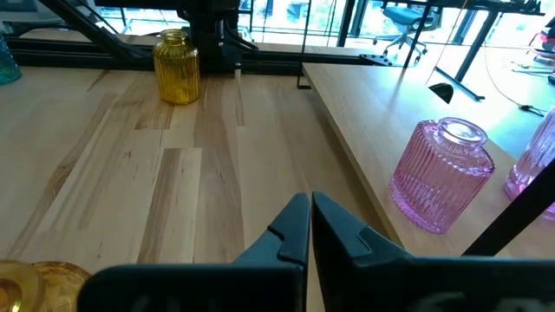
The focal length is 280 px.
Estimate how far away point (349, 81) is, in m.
0.450
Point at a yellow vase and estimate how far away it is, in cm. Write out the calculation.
Pixel: (174, 52)
Edge pixels: (174, 30), (178, 103)
Size in pixels = sqrt((178 - 174)^2 + (103 - 30)^2) = 73 px
Actual size: about 10.0 cm
Distance from the camera = focal length * actual size / size in pixels = 280 * 10.0 / 73 = 38.4 cm
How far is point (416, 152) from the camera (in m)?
0.228
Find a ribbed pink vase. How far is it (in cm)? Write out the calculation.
Pixel: (446, 168)
Edge pixels: (404, 213), (473, 124)
Size in pixels = sqrt((473 - 404)^2 + (213 - 124)^2) = 113 px
Actual size: about 8.7 cm
Distance from the camera = focal length * actual size / size in pixels = 280 * 8.7 / 113 = 21.6 cm
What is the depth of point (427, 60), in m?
3.276
